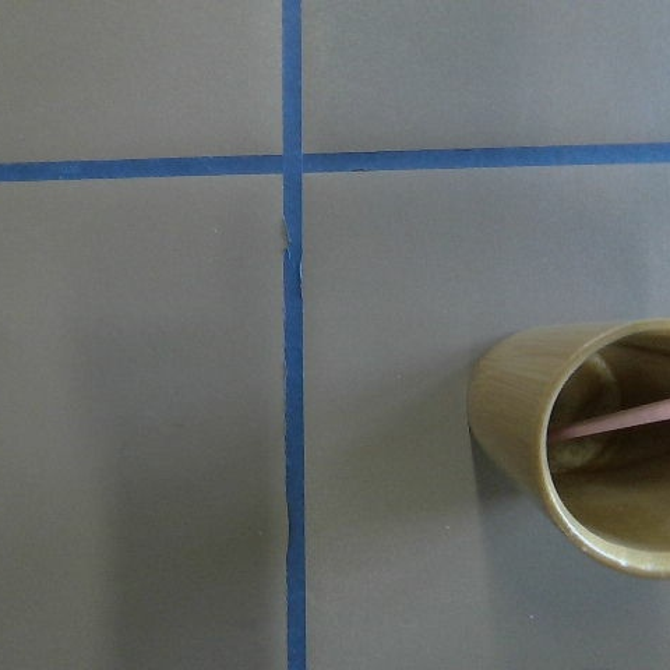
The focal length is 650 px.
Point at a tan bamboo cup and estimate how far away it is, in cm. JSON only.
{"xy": [503, 406], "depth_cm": 25.8}
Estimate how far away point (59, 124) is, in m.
0.351
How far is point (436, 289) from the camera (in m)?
0.340
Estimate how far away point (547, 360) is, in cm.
22.9
